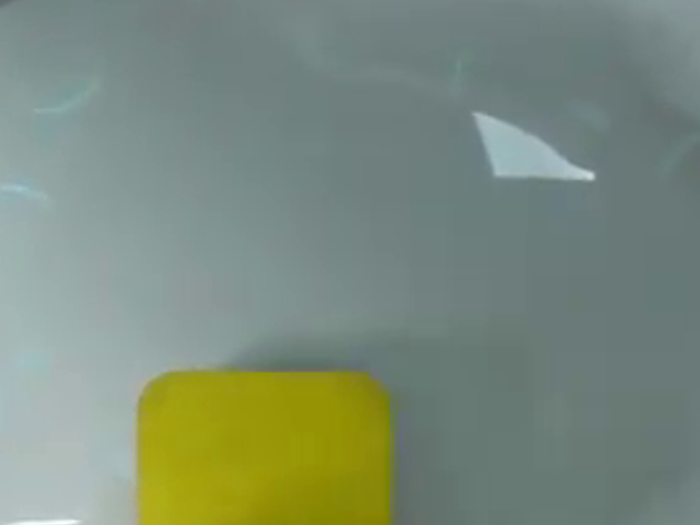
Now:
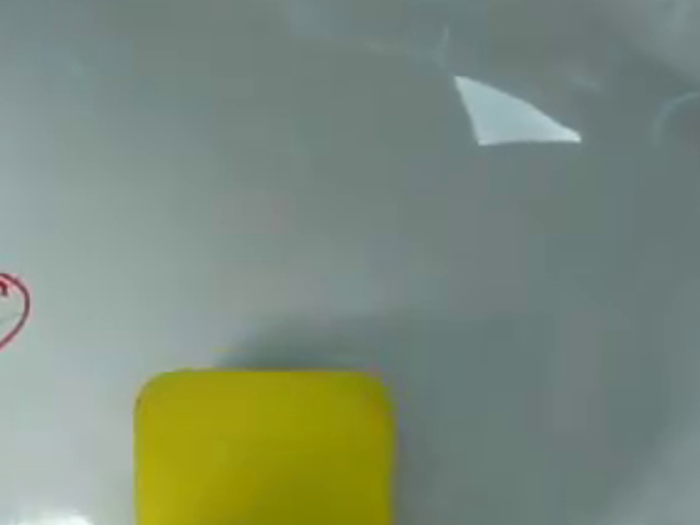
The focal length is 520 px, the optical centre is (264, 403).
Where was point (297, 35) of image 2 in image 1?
[312, 60]
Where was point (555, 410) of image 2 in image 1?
[551, 451]
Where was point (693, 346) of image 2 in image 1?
[696, 391]
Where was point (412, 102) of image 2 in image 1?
[424, 133]
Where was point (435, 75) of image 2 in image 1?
[447, 106]
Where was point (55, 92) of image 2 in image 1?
[69, 105]
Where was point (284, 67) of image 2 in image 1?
[297, 92]
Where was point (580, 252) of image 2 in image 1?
[585, 292]
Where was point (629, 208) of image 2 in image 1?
[638, 248]
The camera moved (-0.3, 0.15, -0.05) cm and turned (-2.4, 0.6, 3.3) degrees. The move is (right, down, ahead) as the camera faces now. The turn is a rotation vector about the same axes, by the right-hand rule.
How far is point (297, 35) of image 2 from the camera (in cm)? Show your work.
Match in image 1: (312, 60)
Lens distortion: too large to triangulate
Estimated depth ~ 13.2 cm
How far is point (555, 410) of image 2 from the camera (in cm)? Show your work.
Match in image 1: (551, 451)
Lens distortion: too large to triangulate
Estimated depth ~ 12.5 cm
